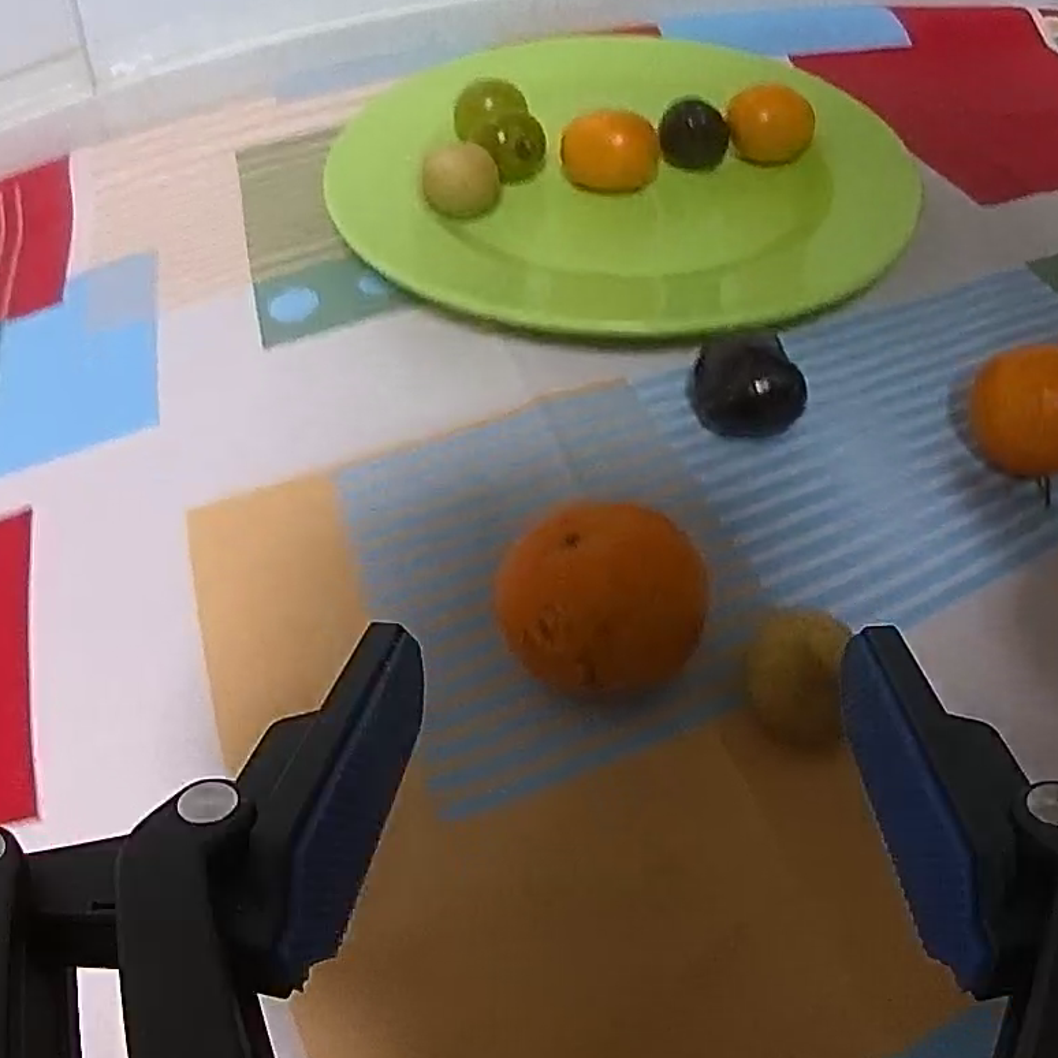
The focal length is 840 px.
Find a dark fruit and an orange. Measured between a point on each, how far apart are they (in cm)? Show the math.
Dark fruit: pixel (744, 390), depth ~ 21.0 cm
Orange: pixel (599, 599), depth ~ 15.2 cm
Difference across the image ~ 5.3 cm
Depth difference = 21.0 - 15.2 = 5.8 cm
Straight-line distance = sqrt(difference across the image**2 + depth difference**2) = sqrt(5.3**2 + 5.8**2) = 7.9 cm
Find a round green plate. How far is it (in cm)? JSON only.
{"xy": [736, 248], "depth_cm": 27.9}
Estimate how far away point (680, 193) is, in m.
0.303
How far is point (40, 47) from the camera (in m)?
0.282
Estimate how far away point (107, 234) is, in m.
0.288
